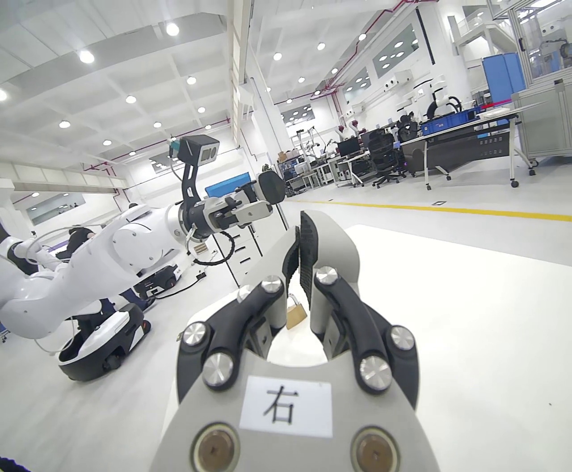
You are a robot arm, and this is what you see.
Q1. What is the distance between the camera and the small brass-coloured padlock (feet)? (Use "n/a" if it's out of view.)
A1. 1.3 feet

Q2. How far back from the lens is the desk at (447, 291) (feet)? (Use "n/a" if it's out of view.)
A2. 1.0 feet

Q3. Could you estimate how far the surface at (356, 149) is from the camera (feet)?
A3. 16.2 feet

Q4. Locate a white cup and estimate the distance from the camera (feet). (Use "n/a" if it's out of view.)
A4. n/a

